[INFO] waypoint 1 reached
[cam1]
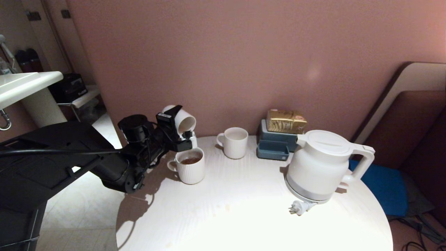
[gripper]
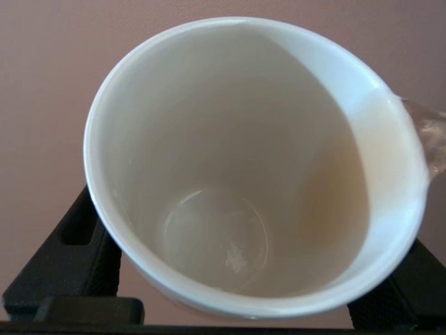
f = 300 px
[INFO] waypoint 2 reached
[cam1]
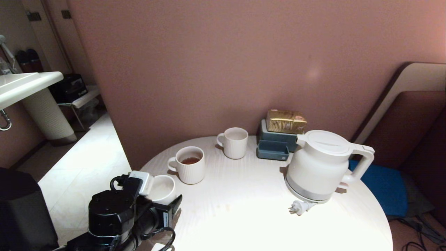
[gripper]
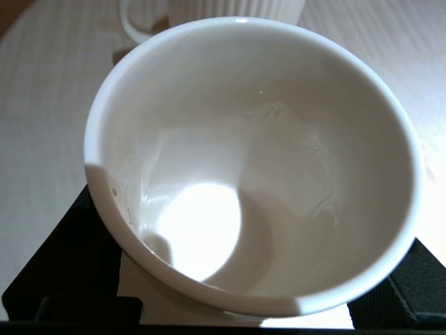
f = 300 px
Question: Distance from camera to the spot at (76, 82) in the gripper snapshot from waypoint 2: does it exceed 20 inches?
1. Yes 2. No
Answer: 2

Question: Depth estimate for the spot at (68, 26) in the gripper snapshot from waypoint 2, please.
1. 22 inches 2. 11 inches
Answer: 2

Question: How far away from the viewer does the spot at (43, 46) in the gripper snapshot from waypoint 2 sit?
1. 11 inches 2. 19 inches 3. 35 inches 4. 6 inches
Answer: 1

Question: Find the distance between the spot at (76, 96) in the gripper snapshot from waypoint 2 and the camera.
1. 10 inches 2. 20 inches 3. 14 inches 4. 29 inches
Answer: 1

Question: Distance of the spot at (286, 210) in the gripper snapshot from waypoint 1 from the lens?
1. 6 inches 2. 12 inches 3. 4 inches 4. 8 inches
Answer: 1

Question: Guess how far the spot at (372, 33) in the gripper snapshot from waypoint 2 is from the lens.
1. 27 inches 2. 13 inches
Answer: 2

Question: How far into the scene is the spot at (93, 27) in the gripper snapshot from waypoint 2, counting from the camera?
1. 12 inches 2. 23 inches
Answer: 1

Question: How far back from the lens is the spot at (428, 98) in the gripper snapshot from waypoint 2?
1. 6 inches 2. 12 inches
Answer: 2

